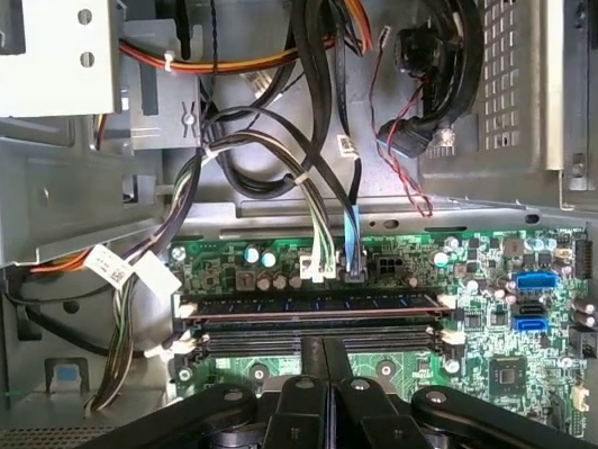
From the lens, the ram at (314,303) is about 0.244 m away.
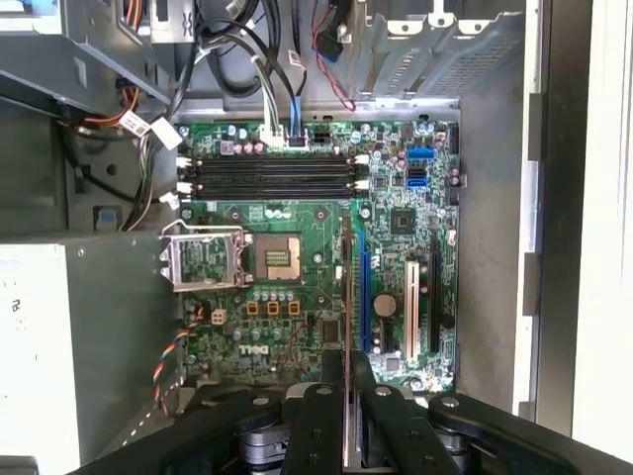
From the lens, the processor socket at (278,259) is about 0.345 m away.
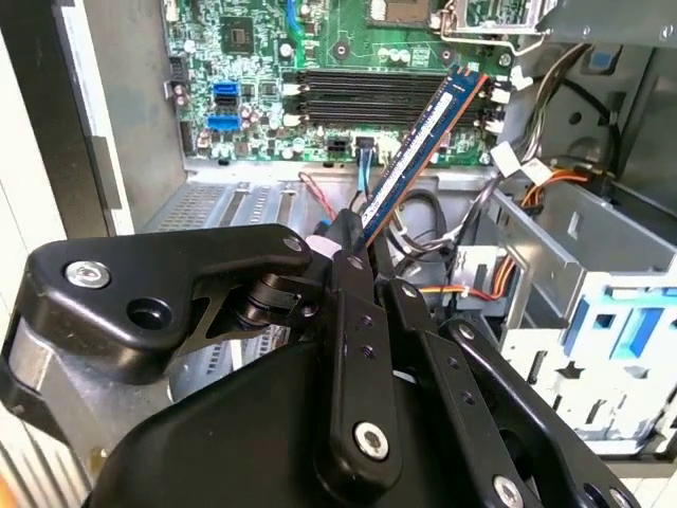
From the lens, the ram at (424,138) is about 0.136 m away.
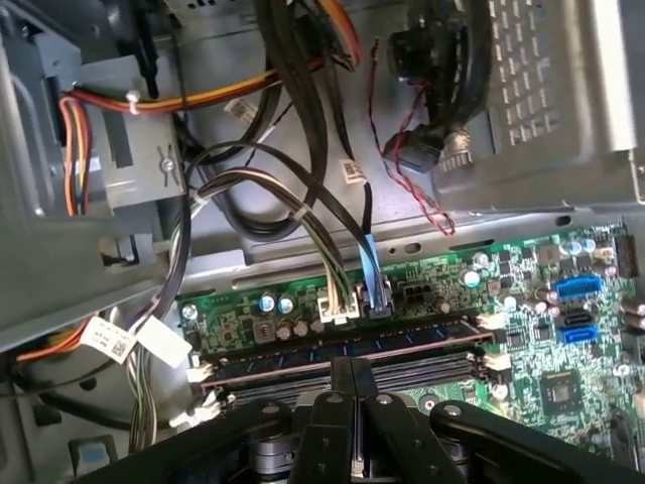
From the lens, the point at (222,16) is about 0.212 m away.
